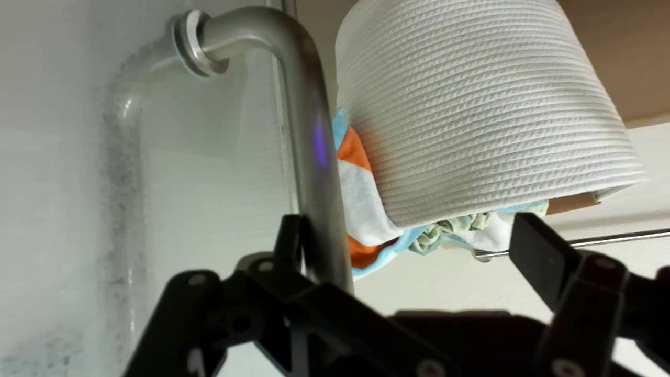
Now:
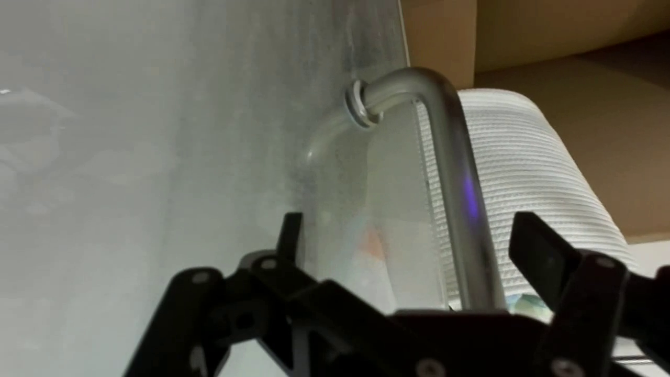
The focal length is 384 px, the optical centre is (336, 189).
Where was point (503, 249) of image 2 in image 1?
[521, 152]
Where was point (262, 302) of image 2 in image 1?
on the gripper
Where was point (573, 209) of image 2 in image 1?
[592, 103]
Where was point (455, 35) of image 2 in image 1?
out of view
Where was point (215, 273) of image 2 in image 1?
on the gripper
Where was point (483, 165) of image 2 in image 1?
[497, 50]
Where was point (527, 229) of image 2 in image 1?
on the gripper
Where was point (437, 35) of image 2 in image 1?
out of view
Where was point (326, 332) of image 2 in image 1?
on the gripper
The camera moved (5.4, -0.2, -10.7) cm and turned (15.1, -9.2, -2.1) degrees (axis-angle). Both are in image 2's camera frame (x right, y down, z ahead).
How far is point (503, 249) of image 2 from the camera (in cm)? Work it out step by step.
Match in image 1: (521, 152)
Lens distortion: small
Without the rotation = (521, 152) rotated by (-15.1, 9.2, 2.1) degrees = (607, 264)
Shift in x = 607 - 503 = 104 px
Pixels from centre = 607 - 336 = 271 px
Depth = (focal length * move right - pixels from centre * move ahead) / shift = (384 * 5.4 - 271 * (-10.7)) / 104 = (2073.6 - (-2899.7)) / 104 = 4973.3 / 104 = 47.8 cm
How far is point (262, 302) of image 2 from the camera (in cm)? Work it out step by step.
Match in image 1: it moves with the camera, so can't triangulate
Depth ≈ 11.2 cm
